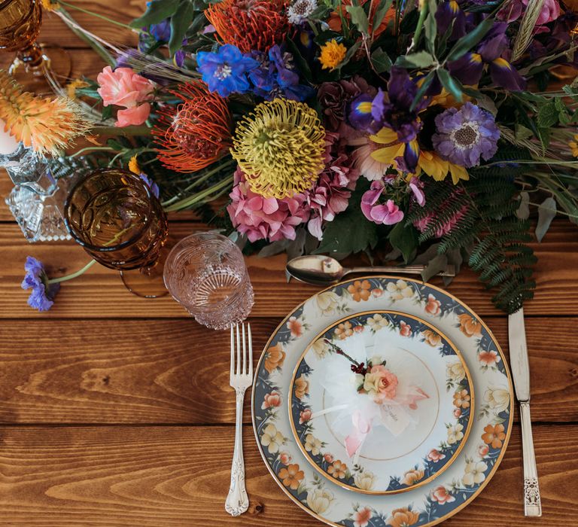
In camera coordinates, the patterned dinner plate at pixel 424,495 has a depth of 32.7 inches.
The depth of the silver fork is 34.8 inches.
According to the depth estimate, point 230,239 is 36.1 inches from the camera.
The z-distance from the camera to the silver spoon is 35.7 inches.
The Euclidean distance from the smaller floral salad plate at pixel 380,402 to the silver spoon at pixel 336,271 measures 5.8 inches.
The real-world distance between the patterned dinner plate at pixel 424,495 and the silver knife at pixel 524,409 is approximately 5.2 inches.
